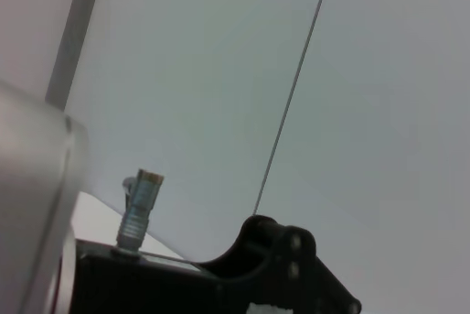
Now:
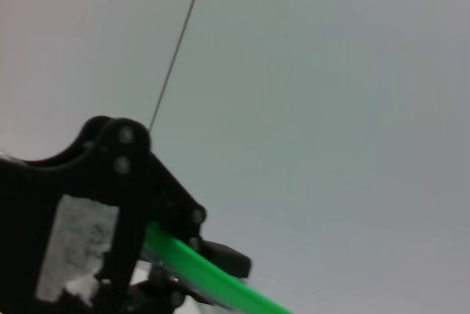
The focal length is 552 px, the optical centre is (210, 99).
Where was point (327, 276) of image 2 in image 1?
out of view
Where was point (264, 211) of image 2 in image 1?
[392, 269]
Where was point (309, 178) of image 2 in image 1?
[443, 236]
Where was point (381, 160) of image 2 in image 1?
out of view
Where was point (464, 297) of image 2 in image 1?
out of view
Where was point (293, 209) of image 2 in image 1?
[425, 269]
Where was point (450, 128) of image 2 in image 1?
out of view
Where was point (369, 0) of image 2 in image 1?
out of view
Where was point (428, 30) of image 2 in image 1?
out of view
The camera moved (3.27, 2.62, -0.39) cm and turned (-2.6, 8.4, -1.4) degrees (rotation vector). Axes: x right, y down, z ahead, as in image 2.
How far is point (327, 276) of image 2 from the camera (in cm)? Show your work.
Same point in image 1: out of view, so can't triangulate
Depth ~ 48.9 cm
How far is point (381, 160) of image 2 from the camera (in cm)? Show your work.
Same point in image 1: out of view, so can't triangulate
Depth ~ 47.3 cm
